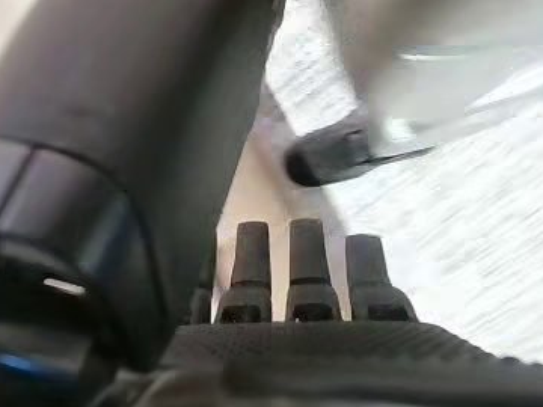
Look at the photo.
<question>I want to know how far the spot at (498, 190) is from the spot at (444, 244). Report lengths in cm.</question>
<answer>9.7cm.</answer>
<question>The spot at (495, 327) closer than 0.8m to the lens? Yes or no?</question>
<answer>Yes.</answer>
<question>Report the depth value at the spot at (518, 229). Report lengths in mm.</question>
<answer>627mm.</answer>
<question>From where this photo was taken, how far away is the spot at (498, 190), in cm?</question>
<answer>62.6cm.</answer>
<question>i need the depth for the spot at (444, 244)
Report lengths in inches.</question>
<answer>25.2in.</answer>
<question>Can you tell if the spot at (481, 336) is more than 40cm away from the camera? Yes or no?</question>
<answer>Yes.</answer>
